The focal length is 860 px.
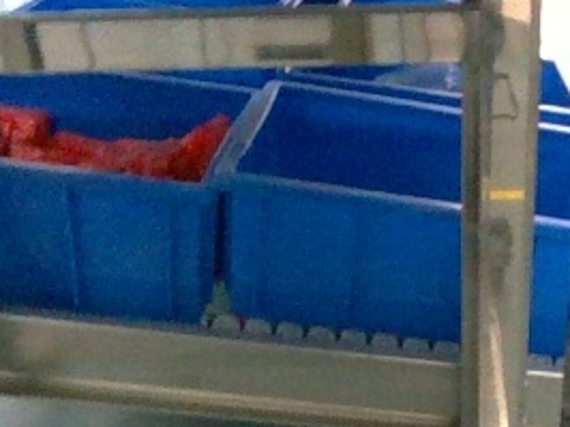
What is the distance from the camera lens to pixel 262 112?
3.583ft

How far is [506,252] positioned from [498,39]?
0.18 metres

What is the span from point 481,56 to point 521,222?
14.8 centimetres

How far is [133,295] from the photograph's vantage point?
38.53 inches

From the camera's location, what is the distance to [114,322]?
3.109 feet

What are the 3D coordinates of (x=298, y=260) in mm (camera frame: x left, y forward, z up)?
(-16, 942, -52)

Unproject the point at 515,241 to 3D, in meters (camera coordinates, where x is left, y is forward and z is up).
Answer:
(-0.207, 0.760, -0.024)

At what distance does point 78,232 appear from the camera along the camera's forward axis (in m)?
0.95

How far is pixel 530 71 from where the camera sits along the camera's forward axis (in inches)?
29.11

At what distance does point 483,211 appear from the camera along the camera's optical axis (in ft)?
2.51

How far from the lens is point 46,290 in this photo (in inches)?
39.14

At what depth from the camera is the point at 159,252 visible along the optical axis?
0.95 metres

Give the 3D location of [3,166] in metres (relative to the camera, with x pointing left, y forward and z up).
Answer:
(0.273, 0.930, 0.042)

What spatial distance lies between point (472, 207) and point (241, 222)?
255mm

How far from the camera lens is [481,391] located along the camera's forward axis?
799 mm
